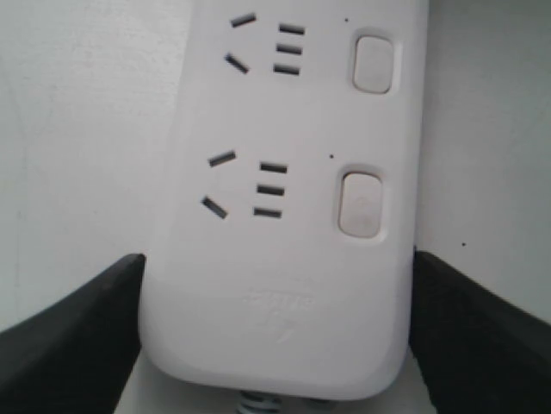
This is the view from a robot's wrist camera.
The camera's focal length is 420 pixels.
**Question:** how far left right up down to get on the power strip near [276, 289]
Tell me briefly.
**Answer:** The move is 0.0 inches left and 0.5 inches up.

